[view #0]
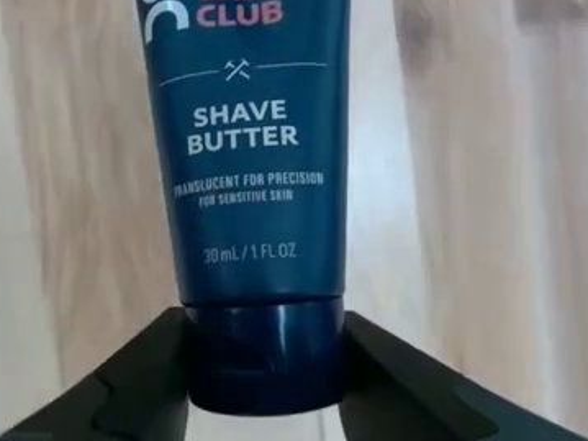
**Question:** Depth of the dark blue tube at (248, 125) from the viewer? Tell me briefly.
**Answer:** Roughly 8.2 cm from the viewpoint.

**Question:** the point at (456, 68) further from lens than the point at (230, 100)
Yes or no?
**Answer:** Yes.

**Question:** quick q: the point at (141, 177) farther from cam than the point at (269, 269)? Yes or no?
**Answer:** Yes.

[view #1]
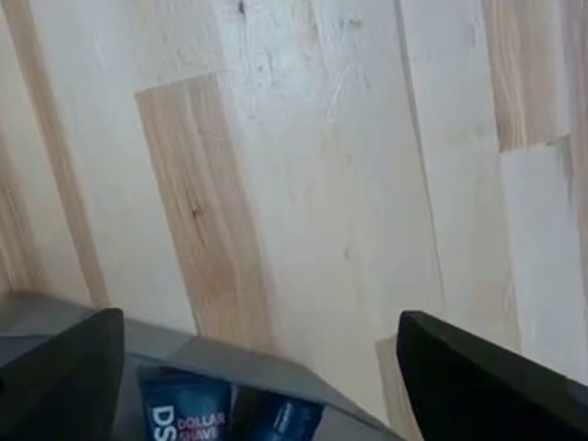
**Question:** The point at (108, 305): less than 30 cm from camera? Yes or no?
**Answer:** Yes.

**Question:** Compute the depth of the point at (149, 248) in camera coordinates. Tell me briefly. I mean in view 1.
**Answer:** Estimated at 24.6 cm.

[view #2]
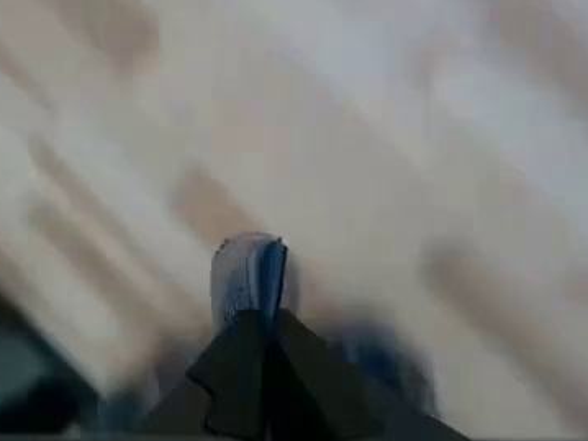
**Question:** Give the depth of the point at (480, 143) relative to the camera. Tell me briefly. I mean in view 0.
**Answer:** Close to 20.7 cm.

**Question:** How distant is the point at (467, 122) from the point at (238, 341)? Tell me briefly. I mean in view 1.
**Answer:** roughly 16.4 cm

